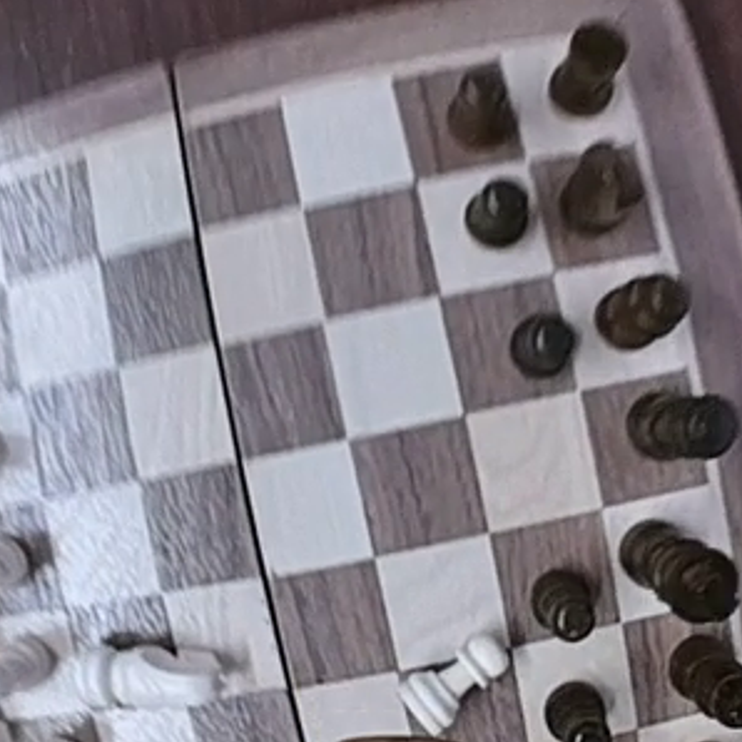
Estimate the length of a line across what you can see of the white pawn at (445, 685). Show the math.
True size ≈ 2.7 cm
Edges: (415, 715), (493, 638)
Size in the image = √((493 − 415)² + (715 − 638)²) = 110 px
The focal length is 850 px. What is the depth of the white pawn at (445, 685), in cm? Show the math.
Depth = focal length × true size ÷ size in the image = 850 × 2.7 ÷ 110 = 20.9 cm
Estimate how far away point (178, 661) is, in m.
0.208
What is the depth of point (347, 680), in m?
0.214
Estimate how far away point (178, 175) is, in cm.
21.6
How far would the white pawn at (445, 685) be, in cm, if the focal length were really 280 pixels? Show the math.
Depth = focal length × true size ÷ size in the image = 280 × 2.7 ÷ 110 = 6.9 cm
